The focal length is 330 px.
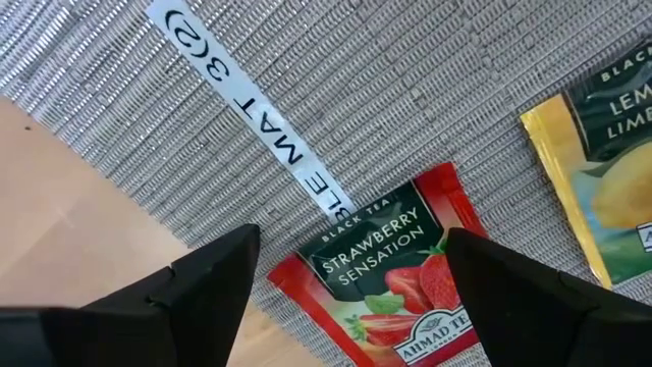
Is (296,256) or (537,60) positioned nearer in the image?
(537,60)

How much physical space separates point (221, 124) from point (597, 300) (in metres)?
0.086

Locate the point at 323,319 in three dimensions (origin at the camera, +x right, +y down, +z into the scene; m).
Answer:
(-0.002, 0.044, 0.110)

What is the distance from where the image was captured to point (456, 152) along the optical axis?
0.083 m

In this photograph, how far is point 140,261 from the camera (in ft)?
0.320

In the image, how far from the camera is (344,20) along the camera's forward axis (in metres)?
0.069

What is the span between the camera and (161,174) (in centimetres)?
8.5

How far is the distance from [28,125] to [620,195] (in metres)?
0.153

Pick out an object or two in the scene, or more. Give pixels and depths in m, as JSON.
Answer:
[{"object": "red strawberry tea packet", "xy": [392, 280], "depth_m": 0.102}, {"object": "white label strip", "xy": [255, 121], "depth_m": 0.079}, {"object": "yellow packet", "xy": [611, 194], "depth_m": 0.089}]

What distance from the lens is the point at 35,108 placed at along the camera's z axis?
7.6 centimetres

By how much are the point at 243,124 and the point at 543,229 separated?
0.088 m

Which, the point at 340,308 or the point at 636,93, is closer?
the point at 636,93

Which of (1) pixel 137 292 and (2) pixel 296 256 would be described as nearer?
(1) pixel 137 292

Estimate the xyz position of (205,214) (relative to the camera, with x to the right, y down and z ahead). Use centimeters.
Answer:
(-3.4, 0.8, 9.0)

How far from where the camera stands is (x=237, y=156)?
3.25 inches

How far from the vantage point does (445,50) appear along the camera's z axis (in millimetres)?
72

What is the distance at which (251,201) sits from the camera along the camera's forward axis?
89 millimetres

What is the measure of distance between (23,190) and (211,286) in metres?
0.060
